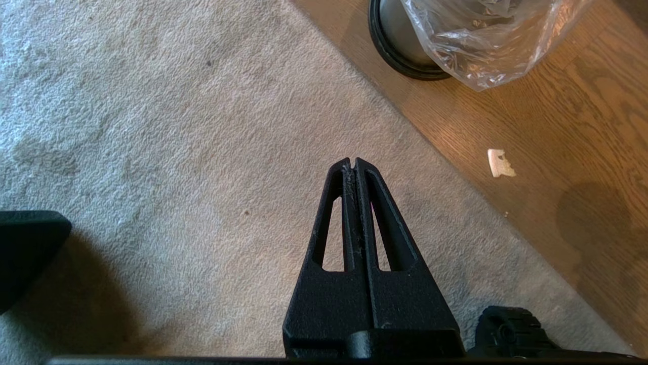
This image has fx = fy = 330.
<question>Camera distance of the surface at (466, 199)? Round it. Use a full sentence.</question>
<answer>Along the camera's viewing axis, the surface at (466, 199) is 25 inches out.</answer>
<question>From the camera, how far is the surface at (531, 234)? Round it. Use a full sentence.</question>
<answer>In camera coordinates, the surface at (531, 234) has a depth of 25 inches.</answer>
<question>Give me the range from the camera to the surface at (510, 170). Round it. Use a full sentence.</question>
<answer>The surface at (510, 170) lies at roughly 25 inches from the camera.</answer>
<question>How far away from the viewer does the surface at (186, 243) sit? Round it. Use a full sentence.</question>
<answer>The surface at (186, 243) sits 25 inches from the camera.</answer>
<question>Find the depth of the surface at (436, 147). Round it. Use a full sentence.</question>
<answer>Along the camera's viewing axis, the surface at (436, 147) is 25 inches out.</answer>
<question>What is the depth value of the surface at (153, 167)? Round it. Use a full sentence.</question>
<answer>Seen from the camera, the surface at (153, 167) lies at a depth of 24 inches.</answer>
